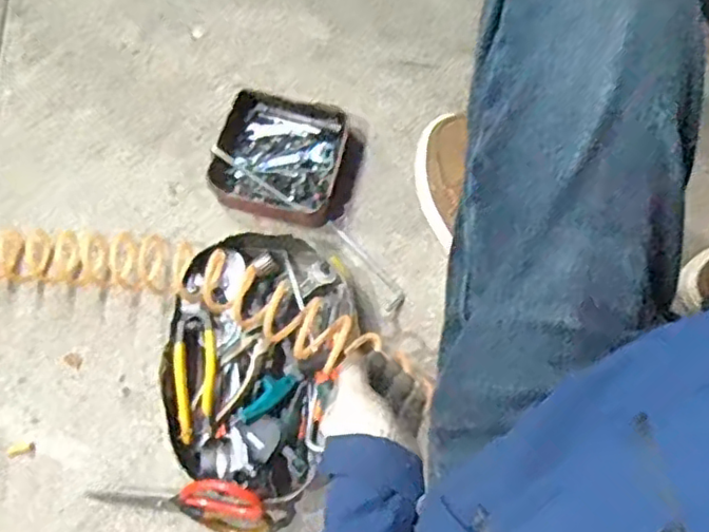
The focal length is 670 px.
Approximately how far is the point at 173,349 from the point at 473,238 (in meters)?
0.475

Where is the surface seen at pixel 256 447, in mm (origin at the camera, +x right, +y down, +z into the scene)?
(-113, 209, 777)

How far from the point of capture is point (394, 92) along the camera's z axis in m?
0.914

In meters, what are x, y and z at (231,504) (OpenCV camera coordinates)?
(-0.136, 0.263, 0.743)

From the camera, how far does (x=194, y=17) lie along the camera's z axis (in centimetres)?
92.7

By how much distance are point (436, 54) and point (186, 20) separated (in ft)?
1.147

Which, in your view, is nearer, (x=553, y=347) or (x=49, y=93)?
(x=553, y=347)

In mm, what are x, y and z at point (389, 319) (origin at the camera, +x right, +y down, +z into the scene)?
(45, 68, 855)

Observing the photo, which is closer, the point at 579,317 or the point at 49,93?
the point at 579,317

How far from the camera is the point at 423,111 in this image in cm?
91.5

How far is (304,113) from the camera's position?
883 mm

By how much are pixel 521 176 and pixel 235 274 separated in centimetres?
50.0

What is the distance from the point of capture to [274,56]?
0.913 m

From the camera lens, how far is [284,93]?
2.938ft

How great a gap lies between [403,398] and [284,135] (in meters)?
0.411

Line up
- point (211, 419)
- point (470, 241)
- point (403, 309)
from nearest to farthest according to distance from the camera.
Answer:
point (470, 241) < point (211, 419) < point (403, 309)

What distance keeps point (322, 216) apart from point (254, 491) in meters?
0.342

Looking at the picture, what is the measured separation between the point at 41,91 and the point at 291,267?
16.66 inches

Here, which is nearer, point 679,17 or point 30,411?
point 679,17

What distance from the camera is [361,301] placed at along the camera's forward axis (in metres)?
0.857

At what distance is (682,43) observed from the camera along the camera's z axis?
40.3cm

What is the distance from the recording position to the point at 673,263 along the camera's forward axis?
448 millimetres

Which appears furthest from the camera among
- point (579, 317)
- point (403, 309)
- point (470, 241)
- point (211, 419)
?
point (403, 309)
